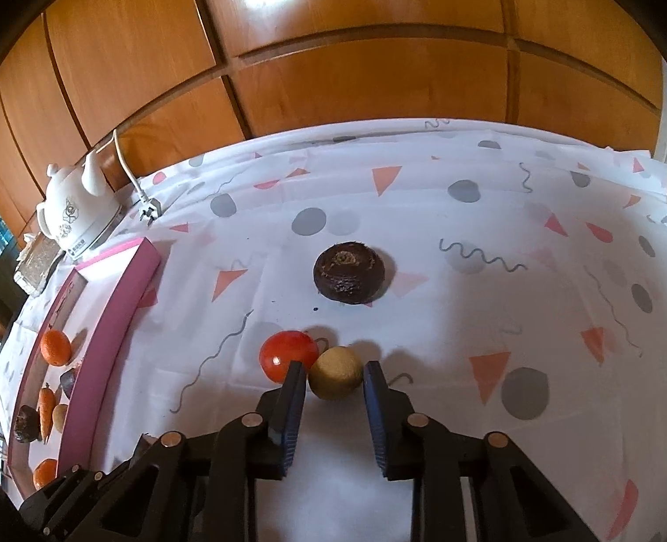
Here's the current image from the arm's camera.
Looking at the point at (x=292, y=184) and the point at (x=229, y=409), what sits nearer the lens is the point at (x=229, y=409).
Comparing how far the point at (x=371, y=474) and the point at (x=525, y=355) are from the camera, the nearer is the point at (x=371, y=474).
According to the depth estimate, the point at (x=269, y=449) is 6.3 cm from the camera.
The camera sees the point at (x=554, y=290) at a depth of 13.8 cm.
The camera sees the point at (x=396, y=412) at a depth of 7.9 cm.
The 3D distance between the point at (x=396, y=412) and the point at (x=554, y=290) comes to 14.6 cm.
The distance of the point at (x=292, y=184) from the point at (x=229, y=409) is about 19.0 cm.
